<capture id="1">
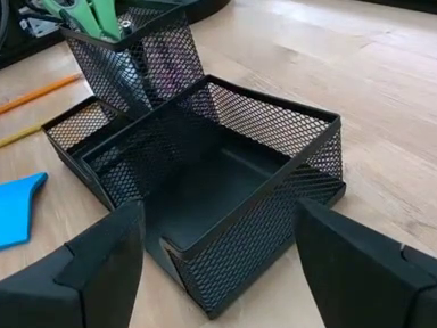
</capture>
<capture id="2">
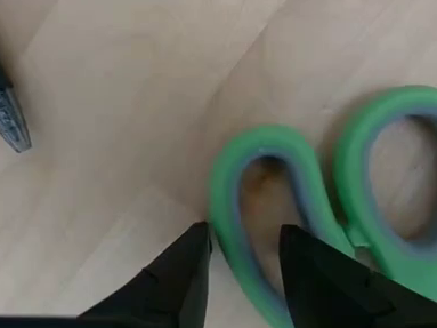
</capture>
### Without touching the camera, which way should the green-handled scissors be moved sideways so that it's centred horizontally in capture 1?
Right.

